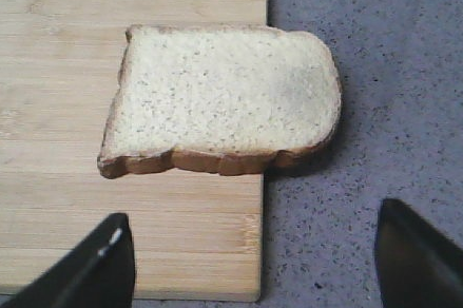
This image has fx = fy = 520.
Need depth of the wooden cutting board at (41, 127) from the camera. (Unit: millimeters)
The camera is 321 mm from the wooden cutting board at (41, 127).

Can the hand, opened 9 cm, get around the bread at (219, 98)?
No

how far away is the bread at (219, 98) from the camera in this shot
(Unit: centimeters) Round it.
Depth: 31 cm.

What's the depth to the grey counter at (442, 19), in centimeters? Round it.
That's 40 cm.

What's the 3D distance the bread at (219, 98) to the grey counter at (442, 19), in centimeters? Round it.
roughly 20 cm

